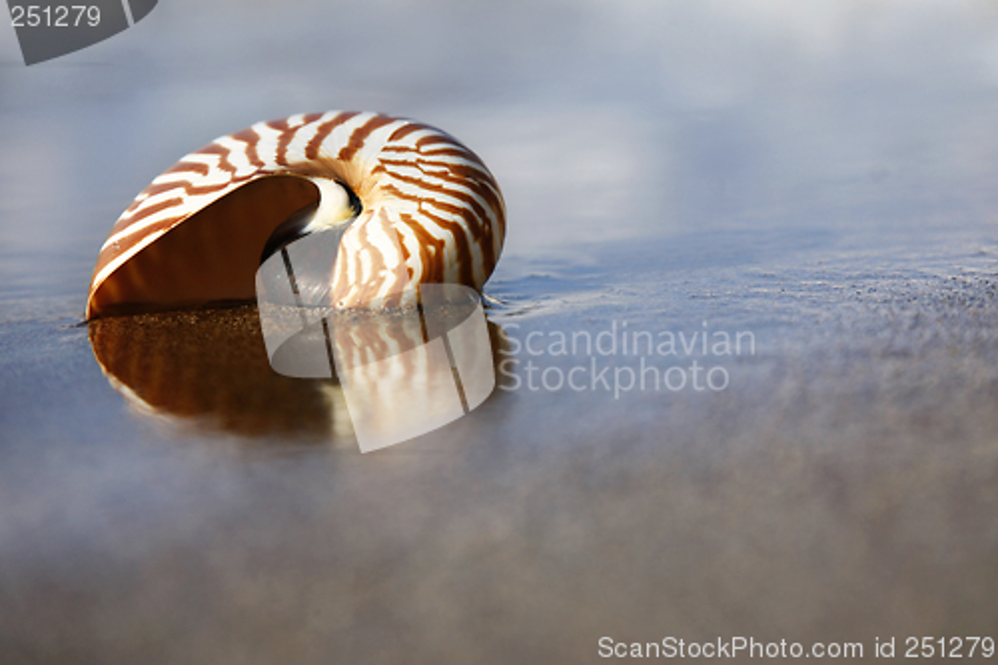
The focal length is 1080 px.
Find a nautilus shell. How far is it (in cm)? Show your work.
Pixel: (306, 188)
Edges: (102, 248), (498, 188)
Span in the image = √((498 − 102)² + (248 − 188)²) = 401 px
Physical span ≈ 14.5 cm
Distance from the camera = focal length × physical span ÷ span in the image = 1080 × 14.5 ÷ 401 = 39.1 cm
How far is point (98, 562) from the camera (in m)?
0.230
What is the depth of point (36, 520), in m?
0.244
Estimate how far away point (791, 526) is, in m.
0.229
